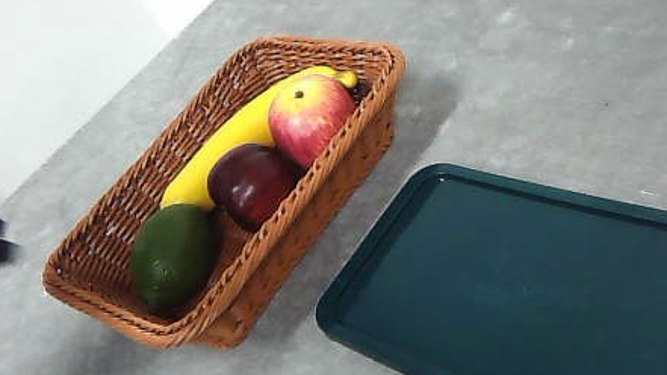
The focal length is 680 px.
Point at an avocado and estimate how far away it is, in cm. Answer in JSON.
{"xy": [173, 253], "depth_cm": 50.7}
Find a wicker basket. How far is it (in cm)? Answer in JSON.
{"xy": [117, 241], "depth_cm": 56.7}
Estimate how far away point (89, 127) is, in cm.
78.2
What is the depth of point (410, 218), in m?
0.509
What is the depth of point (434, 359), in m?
0.428
